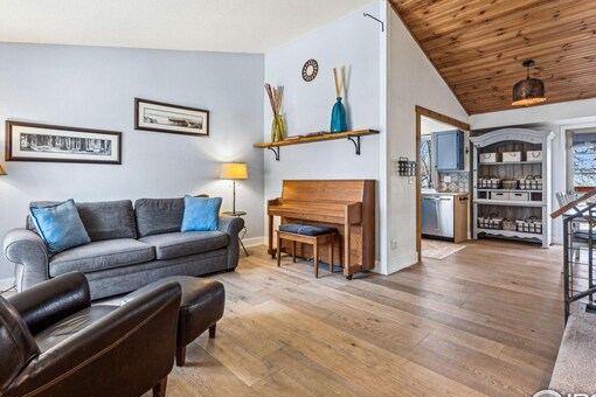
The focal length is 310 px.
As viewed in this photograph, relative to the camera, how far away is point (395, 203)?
3734 millimetres

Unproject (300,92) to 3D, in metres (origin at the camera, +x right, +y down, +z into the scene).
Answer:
(0.04, -1.54, 4.48)

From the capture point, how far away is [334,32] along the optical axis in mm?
3984

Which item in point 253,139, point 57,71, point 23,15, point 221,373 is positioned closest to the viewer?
point 221,373

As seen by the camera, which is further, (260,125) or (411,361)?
(260,125)

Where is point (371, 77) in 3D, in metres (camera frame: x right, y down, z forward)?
(0.86, -1.44, 3.64)

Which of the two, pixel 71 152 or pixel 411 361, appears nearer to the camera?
pixel 411 361

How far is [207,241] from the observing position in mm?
3444

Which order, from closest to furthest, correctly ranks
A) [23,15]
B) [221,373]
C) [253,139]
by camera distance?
1. [221,373]
2. [23,15]
3. [253,139]

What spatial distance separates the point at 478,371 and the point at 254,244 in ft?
12.2

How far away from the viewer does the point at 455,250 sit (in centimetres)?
486

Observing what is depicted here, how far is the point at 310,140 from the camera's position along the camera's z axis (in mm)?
4155

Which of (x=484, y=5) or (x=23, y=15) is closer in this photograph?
(x=23, y=15)

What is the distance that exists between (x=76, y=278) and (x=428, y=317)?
2.45 m

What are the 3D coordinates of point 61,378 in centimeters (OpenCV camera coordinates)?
(-76, 58, 103)

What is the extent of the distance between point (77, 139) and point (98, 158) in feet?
0.93

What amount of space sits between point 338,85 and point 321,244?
202cm

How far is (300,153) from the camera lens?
4.52 metres

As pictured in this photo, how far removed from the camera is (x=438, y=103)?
468cm

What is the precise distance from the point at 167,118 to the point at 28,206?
1796 millimetres

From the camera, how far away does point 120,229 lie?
11.4ft

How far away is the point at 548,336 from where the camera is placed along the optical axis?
2179mm

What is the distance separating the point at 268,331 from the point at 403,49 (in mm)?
3573
